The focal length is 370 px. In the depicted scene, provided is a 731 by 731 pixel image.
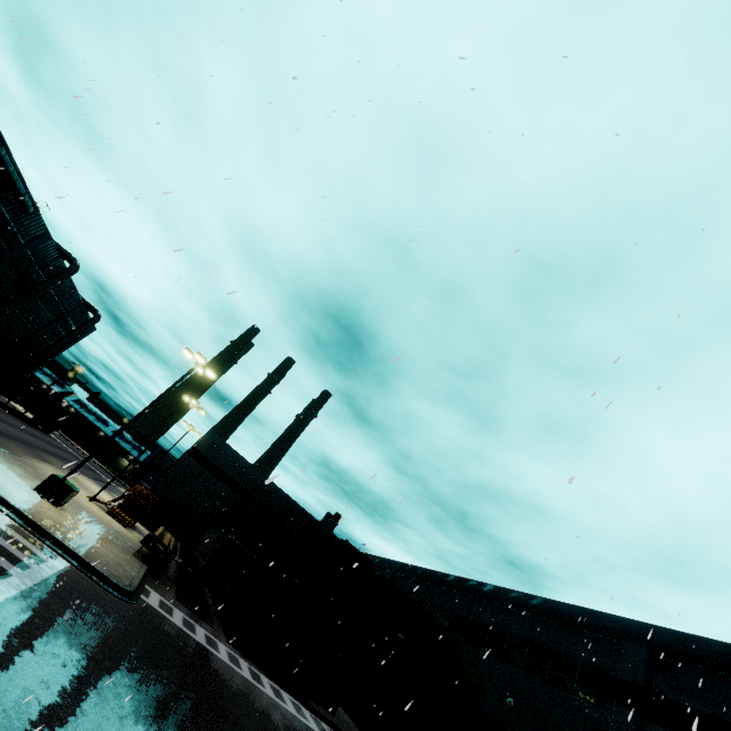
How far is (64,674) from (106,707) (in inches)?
43.5

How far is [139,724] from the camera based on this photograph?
7.84 m

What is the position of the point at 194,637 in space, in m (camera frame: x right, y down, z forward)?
(-7.66, 12.22, 16.39)

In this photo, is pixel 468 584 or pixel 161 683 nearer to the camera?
pixel 161 683

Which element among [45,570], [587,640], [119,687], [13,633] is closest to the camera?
[13,633]

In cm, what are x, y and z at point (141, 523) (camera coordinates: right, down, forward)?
(-2226, 1569, 3625)

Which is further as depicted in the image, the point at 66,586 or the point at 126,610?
the point at 126,610

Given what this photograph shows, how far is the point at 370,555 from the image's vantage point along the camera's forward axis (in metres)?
39.5

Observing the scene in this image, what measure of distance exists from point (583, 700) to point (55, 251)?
190ft

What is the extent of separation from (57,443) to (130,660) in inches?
2279

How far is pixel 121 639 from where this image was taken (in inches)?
430

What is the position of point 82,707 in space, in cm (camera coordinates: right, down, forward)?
(-543, 657, 702)

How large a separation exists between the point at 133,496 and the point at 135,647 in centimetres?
2238

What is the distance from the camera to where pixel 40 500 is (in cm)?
1689

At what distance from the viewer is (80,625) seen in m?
9.84

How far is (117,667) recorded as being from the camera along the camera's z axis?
364 inches

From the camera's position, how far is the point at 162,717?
8.72 m

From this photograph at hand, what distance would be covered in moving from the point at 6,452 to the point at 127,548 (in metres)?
8.70

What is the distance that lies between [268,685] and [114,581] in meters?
9.97

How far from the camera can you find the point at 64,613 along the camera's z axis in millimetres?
9773

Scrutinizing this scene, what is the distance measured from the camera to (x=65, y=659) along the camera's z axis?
800cm

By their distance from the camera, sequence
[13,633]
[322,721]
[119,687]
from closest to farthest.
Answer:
[13,633] < [119,687] < [322,721]

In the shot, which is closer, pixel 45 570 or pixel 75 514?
pixel 45 570
